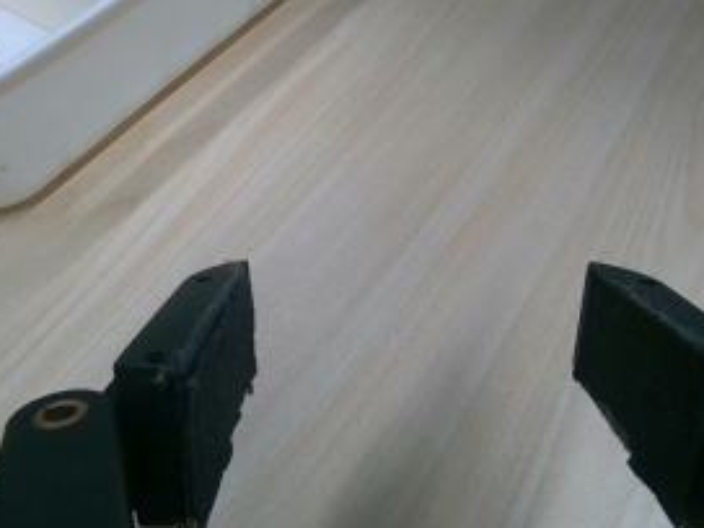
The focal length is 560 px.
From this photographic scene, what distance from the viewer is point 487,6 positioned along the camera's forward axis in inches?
10.03

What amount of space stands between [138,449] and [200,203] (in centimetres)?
13.6

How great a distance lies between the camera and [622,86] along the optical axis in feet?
0.741

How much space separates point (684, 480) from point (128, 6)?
0.190m

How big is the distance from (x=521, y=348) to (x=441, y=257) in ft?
0.127

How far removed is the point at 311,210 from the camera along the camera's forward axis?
19.4 centimetres

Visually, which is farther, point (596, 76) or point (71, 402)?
point (596, 76)

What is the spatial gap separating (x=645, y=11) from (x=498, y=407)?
0.674 ft

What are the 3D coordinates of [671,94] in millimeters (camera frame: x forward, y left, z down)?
(223, -130, -69)

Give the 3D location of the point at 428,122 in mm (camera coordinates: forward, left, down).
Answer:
(216, -30, -54)

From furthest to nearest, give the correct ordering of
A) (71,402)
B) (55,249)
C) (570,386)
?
(55,249) → (570,386) → (71,402)

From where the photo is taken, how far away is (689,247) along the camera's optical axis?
184mm

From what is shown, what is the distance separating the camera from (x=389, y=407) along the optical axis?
0.515 ft

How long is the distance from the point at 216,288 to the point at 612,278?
64mm

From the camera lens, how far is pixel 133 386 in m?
0.069

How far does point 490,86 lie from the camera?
0.226 meters

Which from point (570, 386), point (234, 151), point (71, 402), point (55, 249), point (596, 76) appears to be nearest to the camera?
point (71, 402)

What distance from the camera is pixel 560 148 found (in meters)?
0.208

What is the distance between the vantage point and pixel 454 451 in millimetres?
150

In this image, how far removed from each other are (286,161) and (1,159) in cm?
8.9

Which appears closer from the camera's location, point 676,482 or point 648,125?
point 676,482

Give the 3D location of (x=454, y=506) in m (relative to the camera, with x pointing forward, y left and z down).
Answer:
(0.143, -0.026, 0.062)

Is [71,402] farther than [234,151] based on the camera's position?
No
